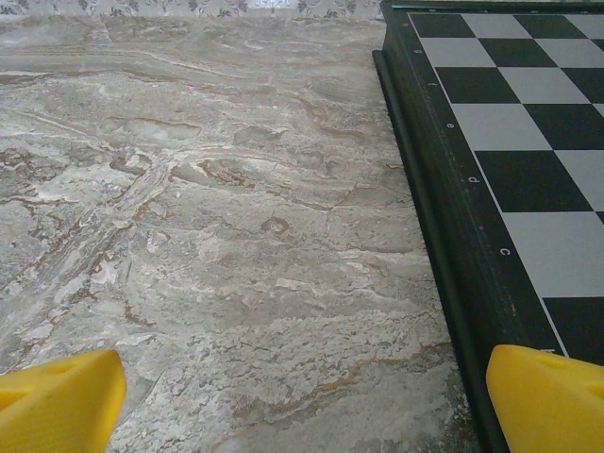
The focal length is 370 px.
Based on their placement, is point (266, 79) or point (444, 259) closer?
point (444, 259)

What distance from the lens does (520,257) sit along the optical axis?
14.2 cm

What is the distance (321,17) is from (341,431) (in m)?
0.39

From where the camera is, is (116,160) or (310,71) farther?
(310,71)

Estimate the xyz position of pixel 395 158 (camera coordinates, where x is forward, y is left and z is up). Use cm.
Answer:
(23.6, -5.9, 4.4)

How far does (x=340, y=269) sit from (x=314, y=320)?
30mm

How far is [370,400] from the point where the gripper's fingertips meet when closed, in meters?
0.07

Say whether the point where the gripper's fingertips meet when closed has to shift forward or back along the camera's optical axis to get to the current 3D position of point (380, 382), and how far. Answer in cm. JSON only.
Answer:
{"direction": "forward", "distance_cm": 5.7}

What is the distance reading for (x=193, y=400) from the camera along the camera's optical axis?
5.69 inches

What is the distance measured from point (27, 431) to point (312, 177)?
18.1 centimetres

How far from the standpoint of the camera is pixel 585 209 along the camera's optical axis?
0.16 metres

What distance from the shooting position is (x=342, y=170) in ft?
0.75

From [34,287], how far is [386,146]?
212 millimetres

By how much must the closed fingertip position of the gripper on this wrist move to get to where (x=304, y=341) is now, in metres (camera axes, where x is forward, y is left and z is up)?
(0.067, 0.001, -0.014)

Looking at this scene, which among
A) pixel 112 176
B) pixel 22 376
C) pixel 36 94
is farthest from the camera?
pixel 36 94

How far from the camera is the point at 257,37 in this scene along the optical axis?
0.34 m

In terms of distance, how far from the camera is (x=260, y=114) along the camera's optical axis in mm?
262

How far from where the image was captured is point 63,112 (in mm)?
260

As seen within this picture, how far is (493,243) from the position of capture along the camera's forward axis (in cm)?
14.6

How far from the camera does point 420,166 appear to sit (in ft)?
0.71

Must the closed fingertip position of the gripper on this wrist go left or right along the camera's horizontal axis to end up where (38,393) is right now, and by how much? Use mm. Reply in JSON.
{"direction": "left", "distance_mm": 51}

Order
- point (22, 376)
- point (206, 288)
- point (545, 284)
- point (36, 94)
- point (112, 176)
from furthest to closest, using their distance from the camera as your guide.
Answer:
point (36, 94) > point (112, 176) > point (206, 288) > point (545, 284) > point (22, 376)

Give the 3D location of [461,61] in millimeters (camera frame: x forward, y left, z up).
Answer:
(233, -101, 105)

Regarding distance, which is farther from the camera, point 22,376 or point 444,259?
point 444,259

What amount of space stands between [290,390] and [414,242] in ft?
0.32

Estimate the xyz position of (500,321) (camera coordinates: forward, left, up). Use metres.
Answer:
(0.128, -0.069, -0.033)

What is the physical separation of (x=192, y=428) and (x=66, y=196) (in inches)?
5.95
